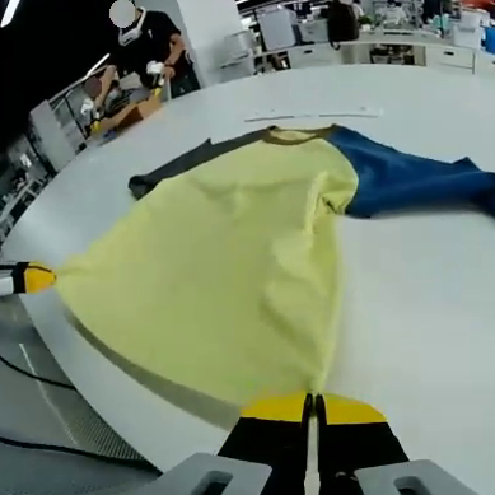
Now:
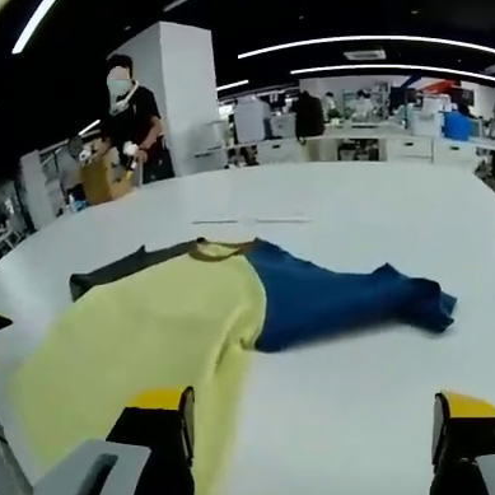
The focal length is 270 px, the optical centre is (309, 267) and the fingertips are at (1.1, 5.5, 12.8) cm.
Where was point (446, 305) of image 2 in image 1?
out of view
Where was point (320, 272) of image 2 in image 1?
[404, 156]
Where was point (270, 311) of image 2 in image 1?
[360, 183]
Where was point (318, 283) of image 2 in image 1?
[405, 164]
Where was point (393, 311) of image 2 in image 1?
[474, 199]
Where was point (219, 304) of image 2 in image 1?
[307, 178]
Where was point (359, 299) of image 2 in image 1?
[443, 183]
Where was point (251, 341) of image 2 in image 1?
[340, 208]
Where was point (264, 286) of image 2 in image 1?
[351, 163]
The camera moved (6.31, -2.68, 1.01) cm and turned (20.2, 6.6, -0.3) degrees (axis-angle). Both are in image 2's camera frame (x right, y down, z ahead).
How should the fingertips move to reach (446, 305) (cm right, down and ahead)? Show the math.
Same point in image 1: out of view, so can't triangulate
Estimated depth ≈ 25.0 cm
Right of the camera ≈ 14.0 cm
Down from the camera ≈ 3.9 cm
From the fingertips = (right, down, depth) - fingertips = (14.0, 3.9, 25.0) - (1.1, 5.5, 12.8) = (12.9, -1.6, 12.2) cm
Is that point where the fingertips would close? no
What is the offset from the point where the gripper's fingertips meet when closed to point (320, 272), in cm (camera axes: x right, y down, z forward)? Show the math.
Same point in image 1: (404, 156)
Lens distortion: too large to triangulate
Estimated depth ≈ 33.9 cm
Right of the camera = (x - centre x) × depth / focal length = (320 - 309) × 33.9 / 270 = 1.4 cm
Down from the camera = (y - centre y) × depth / focal length = (272 - 267) × 33.9 / 270 = 0.6 cm
From the fingertips = (right, down, depth) - fingertips = (1.4, 0.6, 33.9) - (1.1, 5.5, 12.8) = (0.3, -4.9, 21.1) cm
Is that point where the fingertips would close? no
